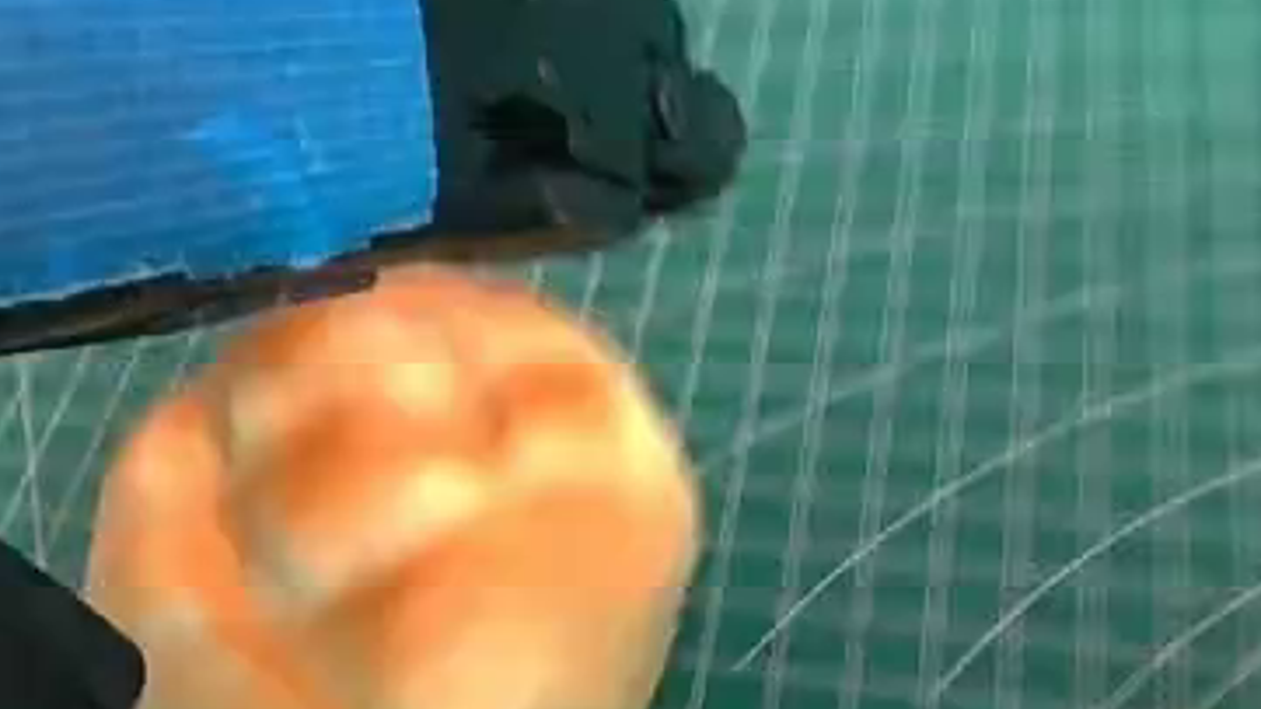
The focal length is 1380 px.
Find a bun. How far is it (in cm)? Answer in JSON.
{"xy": [392, 543], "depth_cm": 14.9}
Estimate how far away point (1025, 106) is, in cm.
22.0
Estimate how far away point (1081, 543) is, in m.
0.178
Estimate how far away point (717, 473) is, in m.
0.196
